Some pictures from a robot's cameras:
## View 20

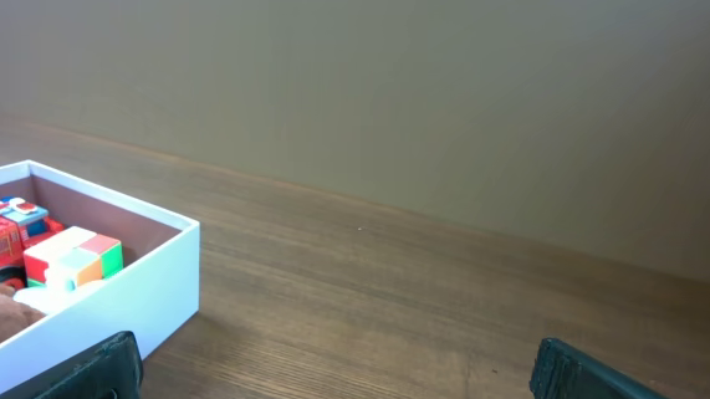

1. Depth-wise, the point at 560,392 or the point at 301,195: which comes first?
The point at 560,392.
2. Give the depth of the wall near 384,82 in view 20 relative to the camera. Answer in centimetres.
Around 56.8 cm.
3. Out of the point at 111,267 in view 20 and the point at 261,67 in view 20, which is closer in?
The point at 111,267 in view 20.
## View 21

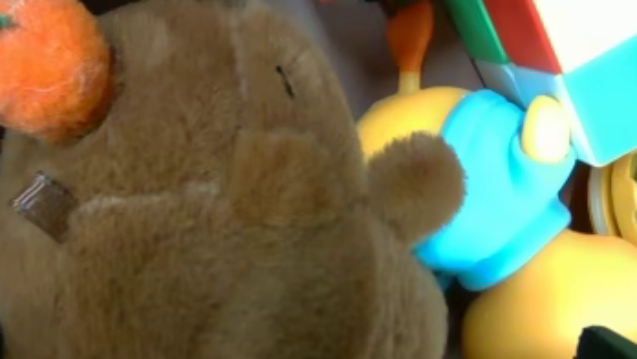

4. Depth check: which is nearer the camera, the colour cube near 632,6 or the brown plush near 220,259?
The brown plush.
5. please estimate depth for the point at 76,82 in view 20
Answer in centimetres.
Around 64.1 cm.
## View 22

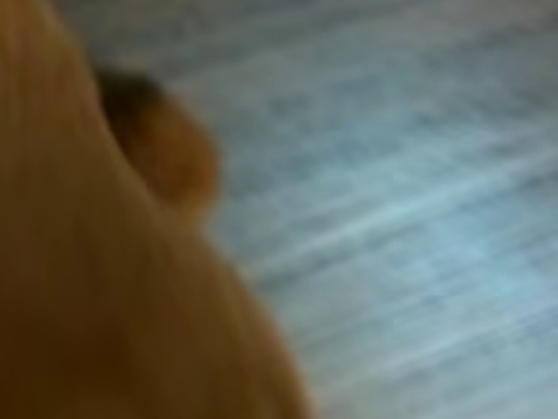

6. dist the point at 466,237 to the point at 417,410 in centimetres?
Around 3.8 cm.
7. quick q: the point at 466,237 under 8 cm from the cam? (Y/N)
N.
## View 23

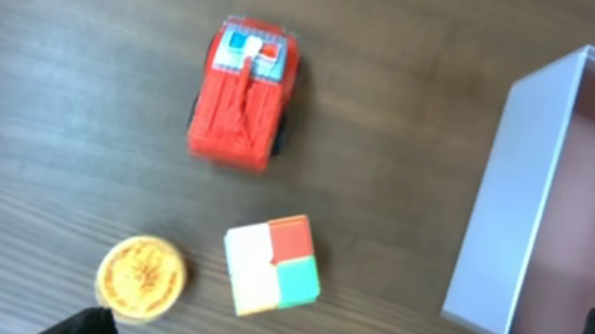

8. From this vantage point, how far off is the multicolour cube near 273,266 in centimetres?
Around 29.8 cm.
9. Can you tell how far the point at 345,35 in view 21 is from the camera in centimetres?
Around 17.0 cm.
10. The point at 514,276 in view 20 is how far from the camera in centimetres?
Around 51.8 cm.
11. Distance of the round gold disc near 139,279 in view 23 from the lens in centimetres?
Around 31.4 cm.
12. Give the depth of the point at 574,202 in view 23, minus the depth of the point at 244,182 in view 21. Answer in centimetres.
28.7 cm.
